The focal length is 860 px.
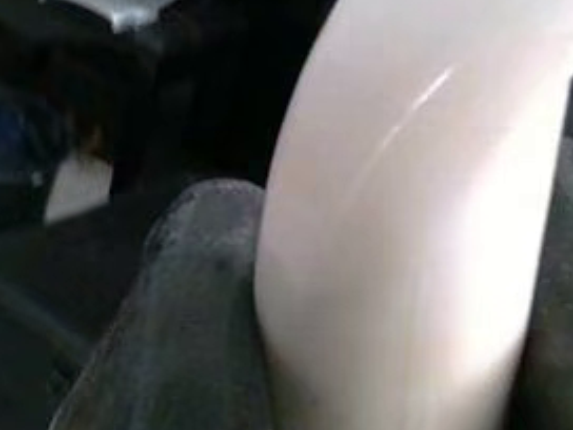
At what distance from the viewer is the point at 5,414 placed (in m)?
0.976

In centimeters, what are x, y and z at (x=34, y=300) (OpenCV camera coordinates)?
(-27.3, 9.2, 90.7)

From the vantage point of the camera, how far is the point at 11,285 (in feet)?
3.008

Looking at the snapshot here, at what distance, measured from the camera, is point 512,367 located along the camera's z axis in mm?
66

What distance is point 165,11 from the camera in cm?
114.4

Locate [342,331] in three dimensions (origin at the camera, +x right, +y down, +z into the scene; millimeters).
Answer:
(4, 8, 62)

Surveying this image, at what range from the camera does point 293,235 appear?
0.201 feet

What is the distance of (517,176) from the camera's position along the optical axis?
0.058 metres

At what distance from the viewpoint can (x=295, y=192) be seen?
0.199 feet

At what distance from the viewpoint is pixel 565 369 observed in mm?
62

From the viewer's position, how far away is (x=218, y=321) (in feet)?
0.215

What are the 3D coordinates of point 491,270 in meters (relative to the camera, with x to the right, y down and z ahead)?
(0.015, 0.004, 0.060)
